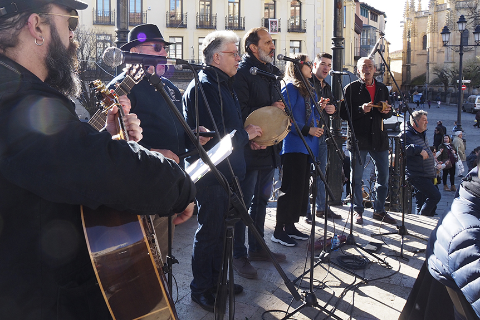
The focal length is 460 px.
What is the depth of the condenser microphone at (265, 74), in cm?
278.0
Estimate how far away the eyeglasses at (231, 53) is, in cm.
288.0
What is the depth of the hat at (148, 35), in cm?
250.0
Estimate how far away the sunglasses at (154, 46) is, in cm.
240.0
